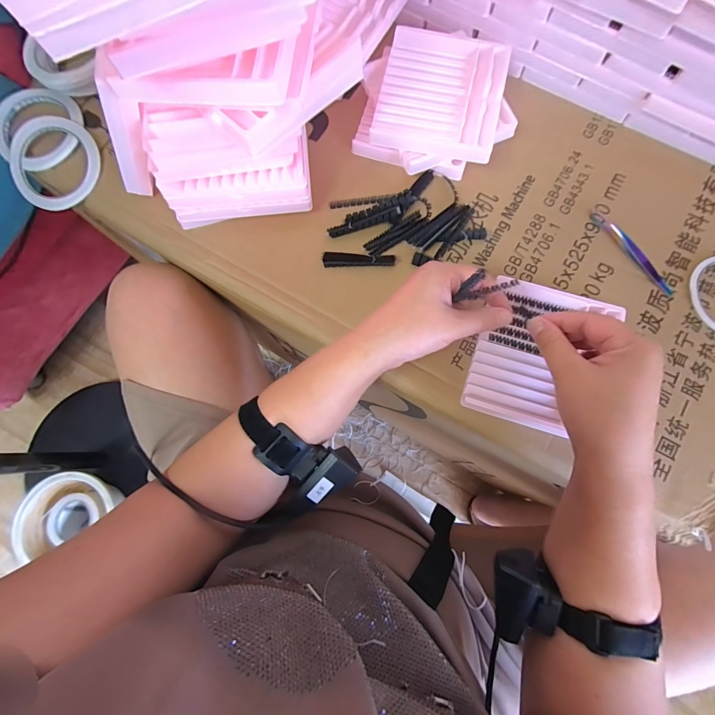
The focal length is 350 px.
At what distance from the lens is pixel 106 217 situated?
0.432 metres

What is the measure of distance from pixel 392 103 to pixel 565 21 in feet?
0.643

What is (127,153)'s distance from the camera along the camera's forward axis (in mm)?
352

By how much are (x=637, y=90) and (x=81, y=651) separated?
665 millimetres

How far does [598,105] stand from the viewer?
422mm

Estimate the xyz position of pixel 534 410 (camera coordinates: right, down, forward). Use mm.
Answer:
(171, 52, 328)

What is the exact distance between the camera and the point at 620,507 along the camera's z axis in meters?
0.229

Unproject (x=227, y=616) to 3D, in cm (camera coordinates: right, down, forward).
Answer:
(-7.9, 15.9, 20.9)

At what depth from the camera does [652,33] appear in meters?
0.345

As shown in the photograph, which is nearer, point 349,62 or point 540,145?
point 349,62

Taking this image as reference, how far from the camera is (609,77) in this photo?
0.394 metres

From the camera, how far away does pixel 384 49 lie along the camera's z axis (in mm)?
422

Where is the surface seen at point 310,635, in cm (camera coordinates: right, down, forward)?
(-2.9, 17.7, 21.5)

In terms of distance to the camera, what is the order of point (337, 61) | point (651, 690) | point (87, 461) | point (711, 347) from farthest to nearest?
point (87, 461) > point (711, 347) > point (337, 61) > point (651, 690)

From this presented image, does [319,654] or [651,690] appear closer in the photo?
[319,654]

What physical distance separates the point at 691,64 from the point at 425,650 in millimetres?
585

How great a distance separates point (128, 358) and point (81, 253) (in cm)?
62.6

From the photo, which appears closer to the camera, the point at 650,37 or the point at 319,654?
the point at 319,654

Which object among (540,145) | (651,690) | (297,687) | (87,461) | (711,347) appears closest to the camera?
(297,687)

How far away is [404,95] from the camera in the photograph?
15.90 inches

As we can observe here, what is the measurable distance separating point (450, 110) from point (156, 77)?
285 millimetres

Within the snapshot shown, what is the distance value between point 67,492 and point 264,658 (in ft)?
2.741

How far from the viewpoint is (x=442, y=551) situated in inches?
15.40
